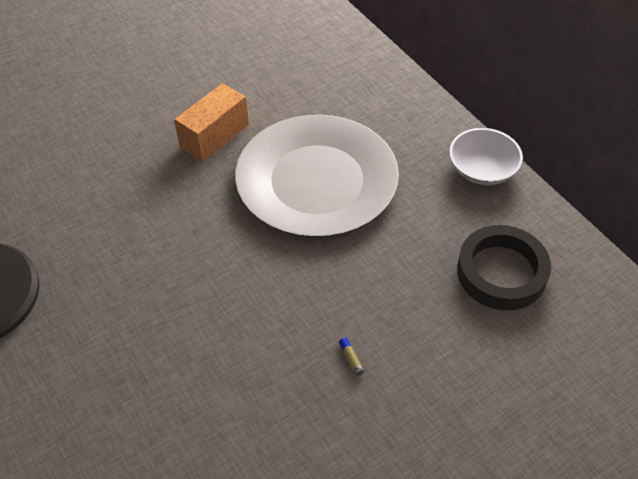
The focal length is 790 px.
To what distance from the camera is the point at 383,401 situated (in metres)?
0.827

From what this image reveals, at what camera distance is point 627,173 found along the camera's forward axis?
4.048ft

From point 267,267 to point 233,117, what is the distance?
22.5 cm

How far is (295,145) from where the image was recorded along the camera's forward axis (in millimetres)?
1046

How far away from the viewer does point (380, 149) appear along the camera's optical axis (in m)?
1.027

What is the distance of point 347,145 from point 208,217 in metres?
0.207

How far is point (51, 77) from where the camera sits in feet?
3.740

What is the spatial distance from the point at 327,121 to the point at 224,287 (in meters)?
0.283

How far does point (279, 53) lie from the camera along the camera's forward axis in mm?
1169

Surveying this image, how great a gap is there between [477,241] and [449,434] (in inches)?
9.26

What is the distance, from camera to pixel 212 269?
0.932 meters

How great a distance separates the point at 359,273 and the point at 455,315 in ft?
0.398

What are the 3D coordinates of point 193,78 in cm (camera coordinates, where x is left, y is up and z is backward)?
(17.9, 23.0, -113.7)

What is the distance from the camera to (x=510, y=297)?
875mm

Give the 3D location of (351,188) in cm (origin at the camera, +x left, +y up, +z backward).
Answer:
(-4.1, 6.4, -100.1)

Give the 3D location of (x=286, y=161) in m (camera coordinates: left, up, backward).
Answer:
(0.042, 0.102, -1.031)

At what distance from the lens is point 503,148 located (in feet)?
3.370
